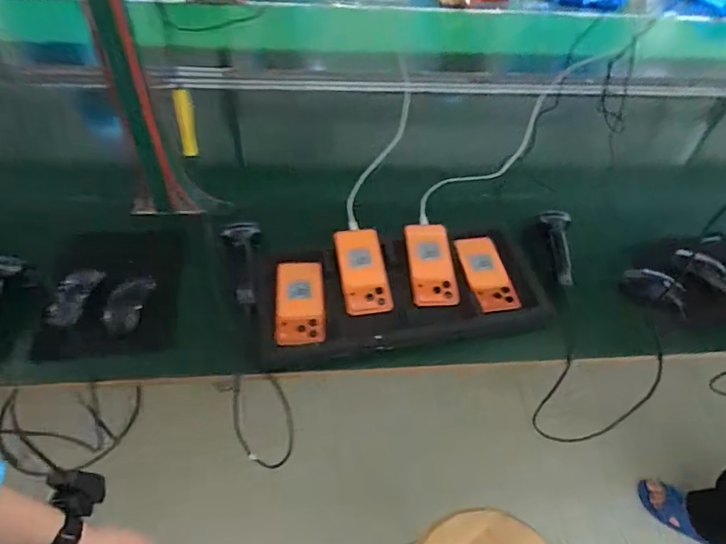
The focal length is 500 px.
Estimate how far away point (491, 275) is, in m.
0.88
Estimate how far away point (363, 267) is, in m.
0.86
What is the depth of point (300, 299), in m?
0.81
